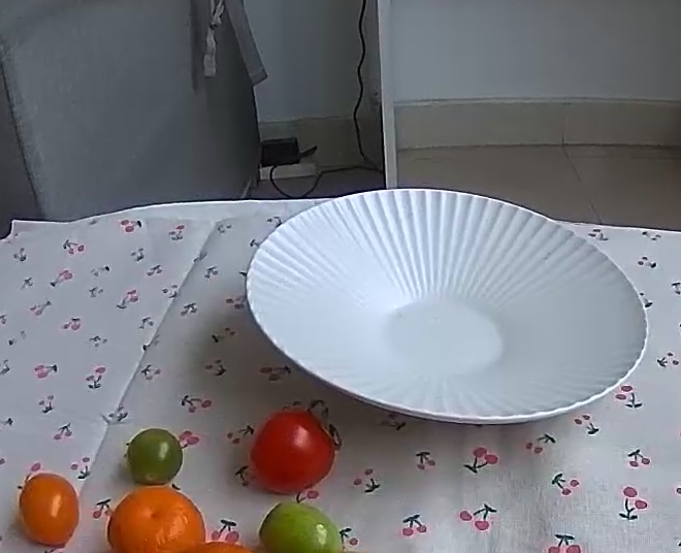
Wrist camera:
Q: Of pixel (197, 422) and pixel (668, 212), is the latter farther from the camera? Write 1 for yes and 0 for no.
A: 1
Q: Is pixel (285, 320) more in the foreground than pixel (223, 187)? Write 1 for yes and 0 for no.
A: 1
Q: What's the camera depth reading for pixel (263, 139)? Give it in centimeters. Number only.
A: 140.9
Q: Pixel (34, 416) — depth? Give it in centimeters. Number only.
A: 41.1
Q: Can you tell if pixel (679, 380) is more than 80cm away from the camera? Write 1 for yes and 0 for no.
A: 0
